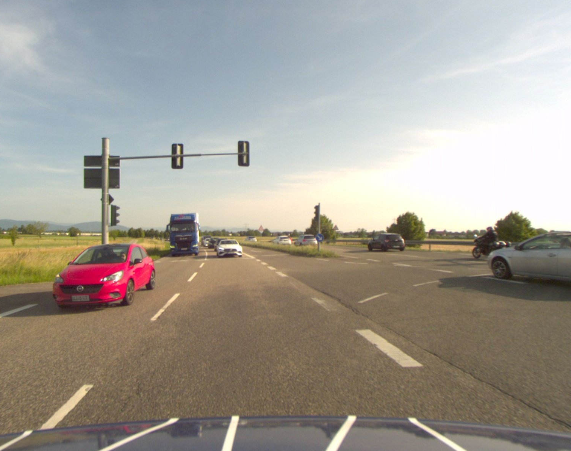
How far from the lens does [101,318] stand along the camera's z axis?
702 centimetres

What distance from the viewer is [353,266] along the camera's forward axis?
692 inches

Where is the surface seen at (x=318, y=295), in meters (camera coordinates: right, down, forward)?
(0.84, 1.92, 9.51)

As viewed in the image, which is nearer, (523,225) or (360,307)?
(360,307)

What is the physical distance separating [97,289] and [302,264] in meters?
13.2

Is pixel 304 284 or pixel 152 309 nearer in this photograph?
pixel 152 309

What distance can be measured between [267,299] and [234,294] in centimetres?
137

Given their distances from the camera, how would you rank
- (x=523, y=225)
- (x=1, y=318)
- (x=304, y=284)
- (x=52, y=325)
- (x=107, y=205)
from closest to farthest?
(x=52, y=325) → (x=1, y=318) → (x=304, y=284) → (x=107, y=205) → (x=523, y=225)

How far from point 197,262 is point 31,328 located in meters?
16.0

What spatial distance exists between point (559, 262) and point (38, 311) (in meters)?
12.9

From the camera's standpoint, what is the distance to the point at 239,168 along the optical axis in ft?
66.6

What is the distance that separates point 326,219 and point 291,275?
51674mm

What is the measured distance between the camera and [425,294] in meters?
9.49

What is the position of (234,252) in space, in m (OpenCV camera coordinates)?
(-4.00, 2.08, 25.71)

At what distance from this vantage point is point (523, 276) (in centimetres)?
1053

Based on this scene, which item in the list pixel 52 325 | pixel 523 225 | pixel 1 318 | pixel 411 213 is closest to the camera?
pixel 52 325

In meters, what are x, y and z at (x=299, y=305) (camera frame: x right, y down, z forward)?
(0.27, 1.89, 8.19)

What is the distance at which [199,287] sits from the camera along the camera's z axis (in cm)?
1140

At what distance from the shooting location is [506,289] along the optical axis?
10131mm

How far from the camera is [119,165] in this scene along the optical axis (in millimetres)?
18051

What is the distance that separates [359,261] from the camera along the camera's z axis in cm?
2052

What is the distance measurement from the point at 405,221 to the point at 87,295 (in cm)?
4856
